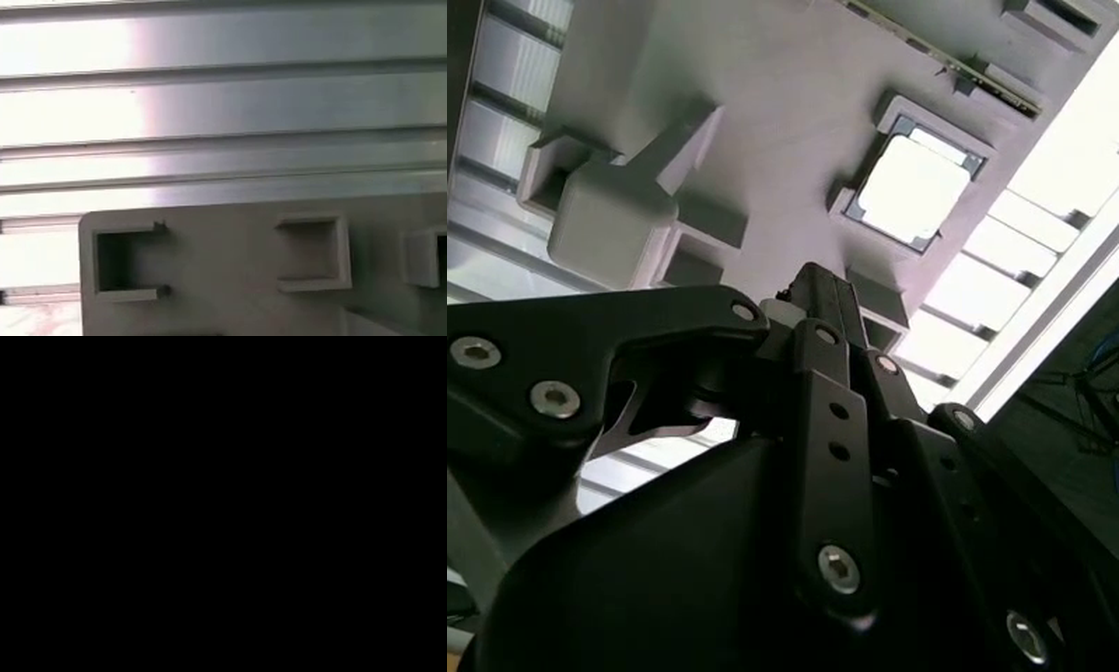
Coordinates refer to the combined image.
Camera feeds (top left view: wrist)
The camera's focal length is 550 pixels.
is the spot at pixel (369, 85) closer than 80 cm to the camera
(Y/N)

Y

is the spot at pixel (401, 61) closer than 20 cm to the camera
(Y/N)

N

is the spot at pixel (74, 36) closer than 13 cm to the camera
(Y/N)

N

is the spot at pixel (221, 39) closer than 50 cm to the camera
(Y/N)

Y

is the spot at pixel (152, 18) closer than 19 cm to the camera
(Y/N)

N

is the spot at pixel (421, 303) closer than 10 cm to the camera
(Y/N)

N

